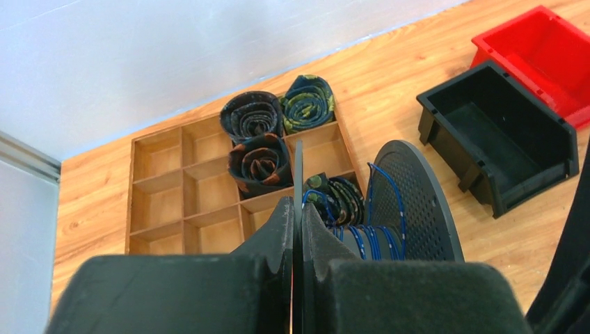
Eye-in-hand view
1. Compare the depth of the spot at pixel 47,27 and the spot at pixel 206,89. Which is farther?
the spot at pixel 206,89
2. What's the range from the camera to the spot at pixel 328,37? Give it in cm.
approx. 55.2 cm
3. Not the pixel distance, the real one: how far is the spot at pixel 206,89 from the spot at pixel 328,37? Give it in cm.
approx. 24.6 cm
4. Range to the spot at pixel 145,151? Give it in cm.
approx. 52.8 cm
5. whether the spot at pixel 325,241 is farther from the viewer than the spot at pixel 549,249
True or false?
false
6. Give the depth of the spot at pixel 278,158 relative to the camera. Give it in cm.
approx. 43.0 cm
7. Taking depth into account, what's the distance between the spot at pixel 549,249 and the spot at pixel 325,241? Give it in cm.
approx. 41.4 cm
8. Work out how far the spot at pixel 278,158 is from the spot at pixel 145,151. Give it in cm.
approx. 26.3 cm
